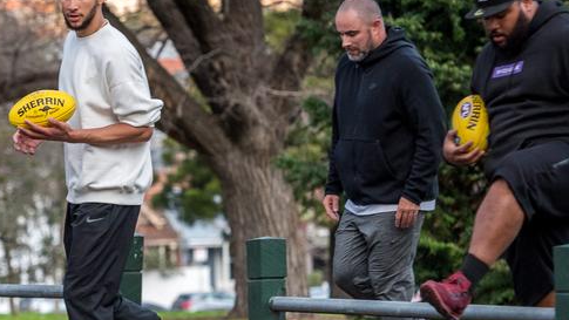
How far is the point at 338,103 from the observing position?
549 inches

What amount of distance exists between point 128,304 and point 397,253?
1394mm

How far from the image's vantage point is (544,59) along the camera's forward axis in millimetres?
10599

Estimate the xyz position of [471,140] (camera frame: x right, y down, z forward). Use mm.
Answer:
(772, -82, 11142)

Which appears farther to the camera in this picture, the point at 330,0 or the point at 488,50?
the point at 330,0

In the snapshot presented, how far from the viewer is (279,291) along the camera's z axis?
12.2 metres

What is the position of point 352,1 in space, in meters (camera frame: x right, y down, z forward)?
(0.34, -0.79, 13.39)

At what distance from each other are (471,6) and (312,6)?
252 inches

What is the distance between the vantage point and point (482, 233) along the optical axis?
10.4 m

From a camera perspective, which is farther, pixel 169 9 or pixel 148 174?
pixel 169 9

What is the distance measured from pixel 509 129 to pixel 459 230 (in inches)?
669

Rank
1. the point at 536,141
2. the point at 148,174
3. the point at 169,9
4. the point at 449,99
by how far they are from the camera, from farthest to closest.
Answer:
1. the point at 169,9
2. the point at 449,99
3. the point at 148,174
4. the point at 536,141

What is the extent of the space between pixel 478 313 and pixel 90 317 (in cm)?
292

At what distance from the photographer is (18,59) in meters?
43.1

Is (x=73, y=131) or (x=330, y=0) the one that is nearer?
(x=73, y=131)

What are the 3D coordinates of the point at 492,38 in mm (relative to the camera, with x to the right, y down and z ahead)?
(832, -489, 10800)

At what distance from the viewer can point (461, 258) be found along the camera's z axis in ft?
89.8

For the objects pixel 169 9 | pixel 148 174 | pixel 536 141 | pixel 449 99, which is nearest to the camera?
pixel 536 141

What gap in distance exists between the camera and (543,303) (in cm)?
1094

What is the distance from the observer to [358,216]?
13.6 metres

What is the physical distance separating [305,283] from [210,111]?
10.5ft

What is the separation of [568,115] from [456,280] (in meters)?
0.93

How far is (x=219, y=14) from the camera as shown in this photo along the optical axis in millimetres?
43438
